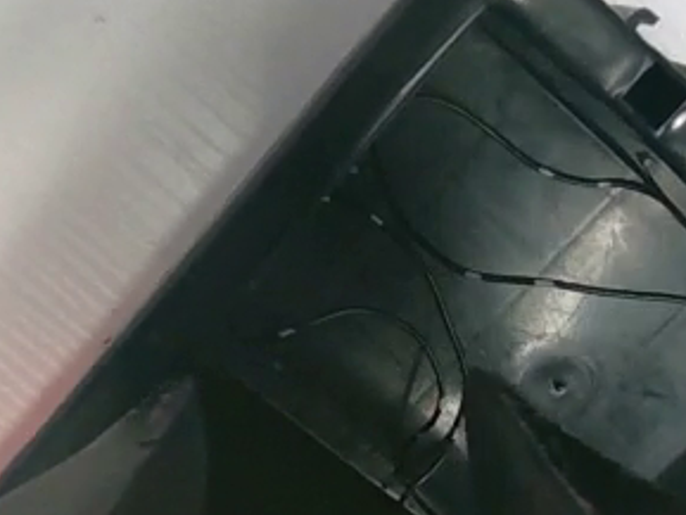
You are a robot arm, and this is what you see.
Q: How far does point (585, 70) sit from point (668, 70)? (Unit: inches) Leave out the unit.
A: 0.4
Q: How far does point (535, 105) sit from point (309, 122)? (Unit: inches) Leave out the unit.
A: 3.2
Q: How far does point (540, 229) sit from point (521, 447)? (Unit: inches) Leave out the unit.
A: 4.2
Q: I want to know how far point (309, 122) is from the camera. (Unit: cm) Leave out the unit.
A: 13.3
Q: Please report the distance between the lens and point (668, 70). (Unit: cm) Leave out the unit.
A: 12.4
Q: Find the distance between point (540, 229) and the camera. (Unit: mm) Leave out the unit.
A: 208
